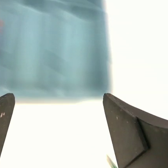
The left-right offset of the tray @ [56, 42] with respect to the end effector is 16 mm left.
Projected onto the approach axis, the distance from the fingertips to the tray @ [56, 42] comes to 254 mm.
